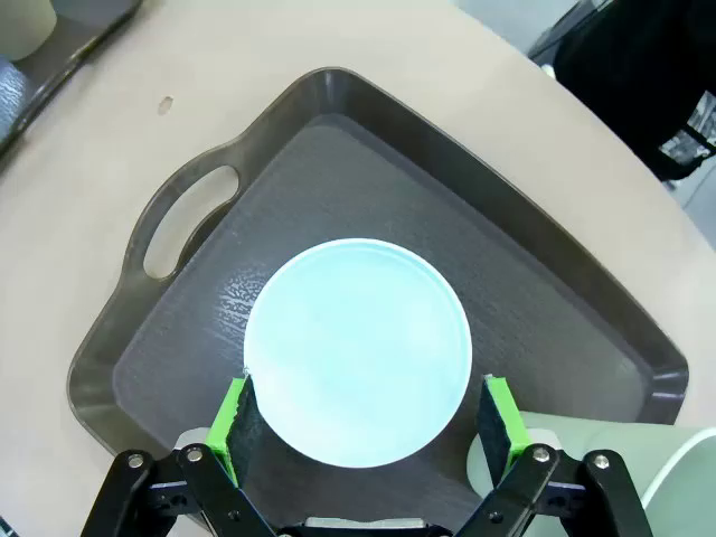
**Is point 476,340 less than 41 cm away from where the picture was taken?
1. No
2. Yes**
2

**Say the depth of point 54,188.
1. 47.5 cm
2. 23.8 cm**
2

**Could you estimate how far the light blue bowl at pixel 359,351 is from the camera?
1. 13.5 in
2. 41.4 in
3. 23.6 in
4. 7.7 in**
4

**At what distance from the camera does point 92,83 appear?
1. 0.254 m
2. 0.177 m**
1

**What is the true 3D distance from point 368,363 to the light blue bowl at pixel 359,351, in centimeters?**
0.7 cm

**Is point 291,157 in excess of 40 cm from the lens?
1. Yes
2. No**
2

